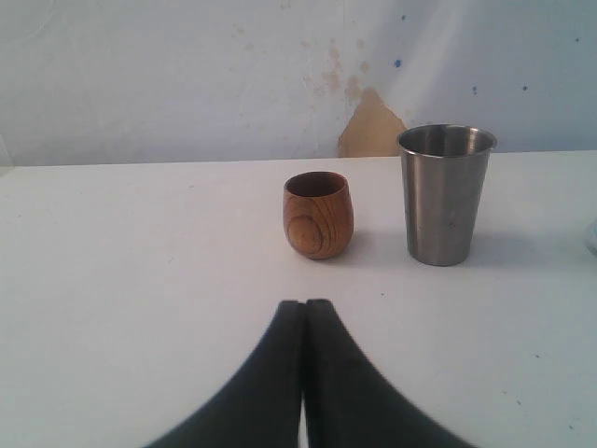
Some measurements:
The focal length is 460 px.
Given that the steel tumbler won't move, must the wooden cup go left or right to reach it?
right
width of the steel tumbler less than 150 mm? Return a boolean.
true
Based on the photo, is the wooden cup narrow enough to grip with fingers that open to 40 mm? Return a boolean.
false
